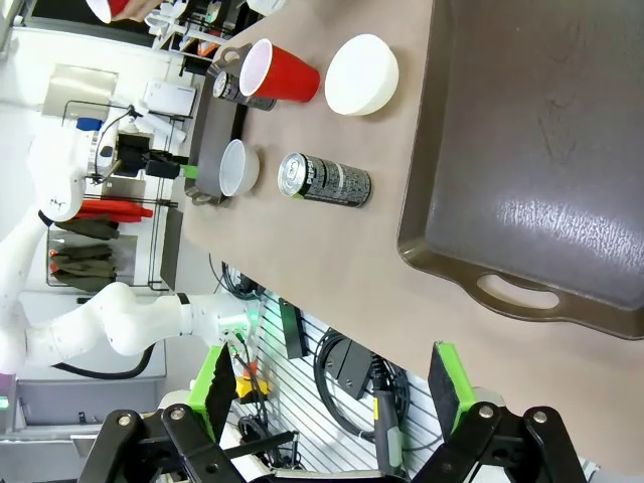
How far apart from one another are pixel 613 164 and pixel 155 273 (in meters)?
4.376

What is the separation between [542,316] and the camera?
0.878 ft

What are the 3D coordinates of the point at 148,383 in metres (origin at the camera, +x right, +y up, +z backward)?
(-2.185, -1.644, -3.904)

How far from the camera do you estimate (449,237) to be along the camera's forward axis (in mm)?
377

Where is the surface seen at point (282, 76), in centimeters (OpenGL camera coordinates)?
(-6.7, 26.1, -50.9)

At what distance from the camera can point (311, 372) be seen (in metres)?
0.780

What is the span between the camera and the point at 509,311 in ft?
0.949

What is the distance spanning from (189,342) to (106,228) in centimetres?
152.1

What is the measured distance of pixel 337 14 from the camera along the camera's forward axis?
0.535 m

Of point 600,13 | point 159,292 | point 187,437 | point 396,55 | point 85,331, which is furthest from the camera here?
point 159,292

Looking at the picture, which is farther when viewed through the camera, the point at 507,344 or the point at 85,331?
the point at 85,331

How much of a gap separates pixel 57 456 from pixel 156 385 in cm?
159.7

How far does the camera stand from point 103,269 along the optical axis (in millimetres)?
3368

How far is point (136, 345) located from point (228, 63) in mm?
749

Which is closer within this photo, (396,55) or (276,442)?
(396,55)

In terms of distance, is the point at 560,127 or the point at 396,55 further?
the point at 396,55

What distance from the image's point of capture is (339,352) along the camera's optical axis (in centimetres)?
69.8

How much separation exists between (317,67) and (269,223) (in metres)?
0.292

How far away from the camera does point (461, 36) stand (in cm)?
35.7

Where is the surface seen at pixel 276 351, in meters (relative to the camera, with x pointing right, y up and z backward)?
(-0.127, -0.257, -0.890)

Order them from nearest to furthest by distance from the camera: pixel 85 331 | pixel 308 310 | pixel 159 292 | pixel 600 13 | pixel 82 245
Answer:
pixel 600 13 → pixel 308 310 → pixel 85 331 → pixel 82 245 → pixel 159 292

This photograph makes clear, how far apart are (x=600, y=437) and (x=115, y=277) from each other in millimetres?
4260

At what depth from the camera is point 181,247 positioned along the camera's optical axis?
12.134 ft
